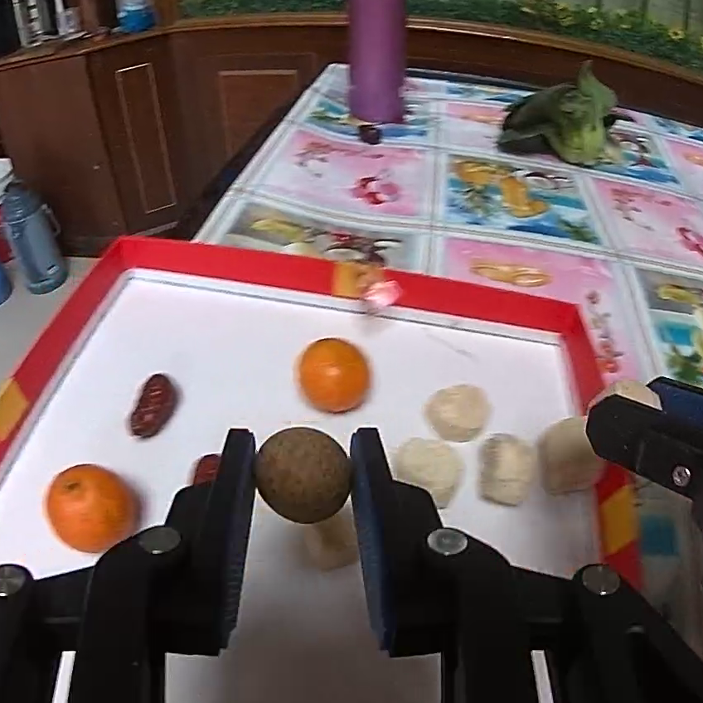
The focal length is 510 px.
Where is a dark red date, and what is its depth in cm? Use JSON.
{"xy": [159, 398], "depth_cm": 21.2}
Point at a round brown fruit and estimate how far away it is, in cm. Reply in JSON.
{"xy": [302, 468], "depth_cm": 10.7}
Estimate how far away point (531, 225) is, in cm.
35.6
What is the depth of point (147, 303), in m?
0.280
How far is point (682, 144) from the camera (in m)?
0.481
